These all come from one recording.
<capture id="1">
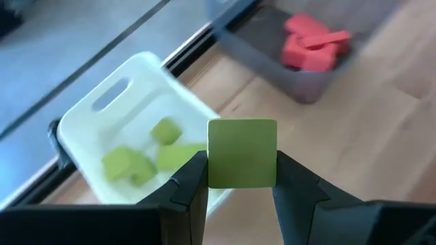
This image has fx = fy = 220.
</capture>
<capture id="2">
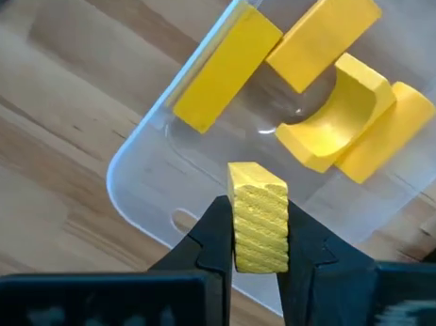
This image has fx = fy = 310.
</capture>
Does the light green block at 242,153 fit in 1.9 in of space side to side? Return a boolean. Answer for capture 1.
True
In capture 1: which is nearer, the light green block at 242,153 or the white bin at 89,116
light green block
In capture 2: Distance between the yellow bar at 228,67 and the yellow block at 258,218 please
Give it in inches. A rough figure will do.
4
